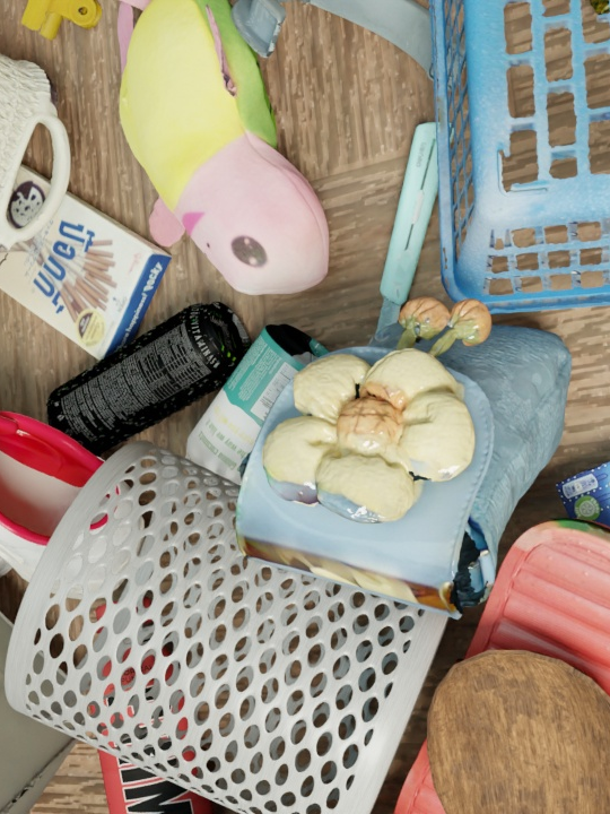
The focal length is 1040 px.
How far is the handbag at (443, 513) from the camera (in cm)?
48.5
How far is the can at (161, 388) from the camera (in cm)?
65.0
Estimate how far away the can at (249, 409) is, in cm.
60.9
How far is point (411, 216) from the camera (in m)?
0.584
